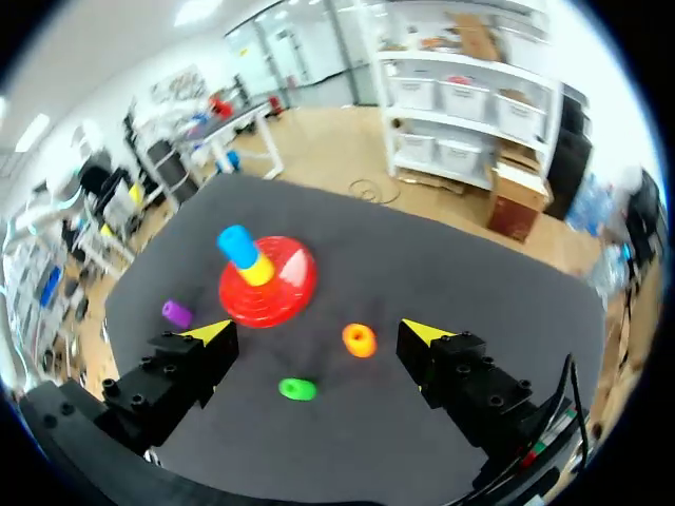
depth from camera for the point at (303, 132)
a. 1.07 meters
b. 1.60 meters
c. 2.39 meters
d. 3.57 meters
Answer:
c
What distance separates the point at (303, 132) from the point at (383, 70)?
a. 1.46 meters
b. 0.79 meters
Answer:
a
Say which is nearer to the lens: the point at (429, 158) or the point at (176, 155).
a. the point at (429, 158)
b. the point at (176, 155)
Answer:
b
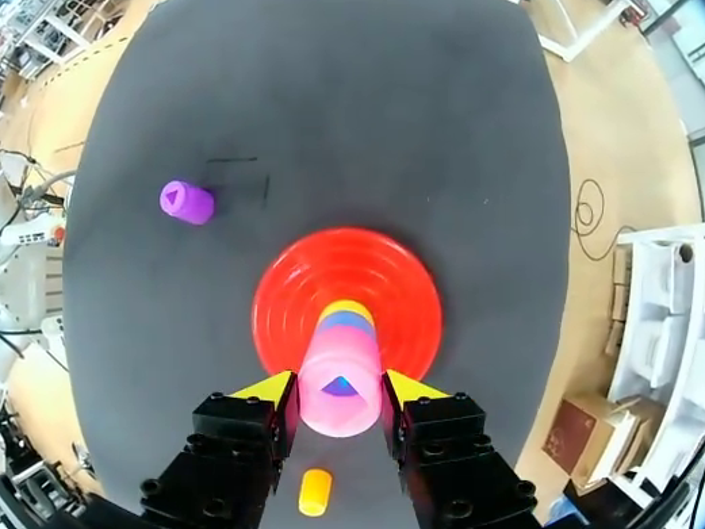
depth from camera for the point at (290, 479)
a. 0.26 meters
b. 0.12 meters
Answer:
a
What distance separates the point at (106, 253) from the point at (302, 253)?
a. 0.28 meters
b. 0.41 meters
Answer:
a
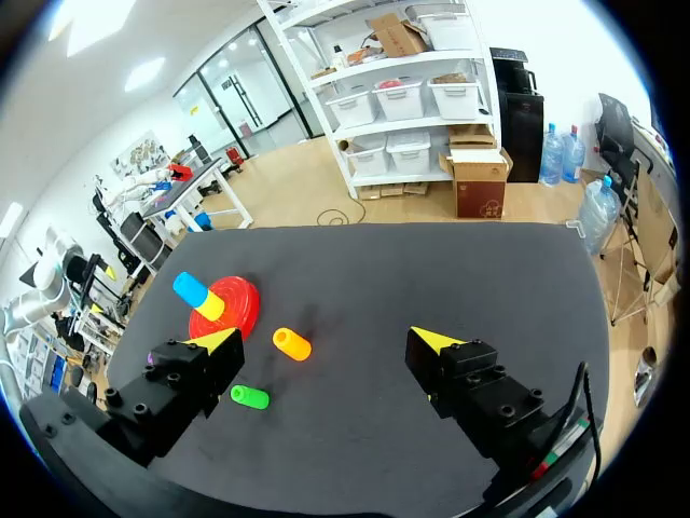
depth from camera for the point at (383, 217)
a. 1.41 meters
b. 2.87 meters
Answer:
a
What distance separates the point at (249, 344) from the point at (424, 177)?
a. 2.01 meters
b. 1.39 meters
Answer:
b
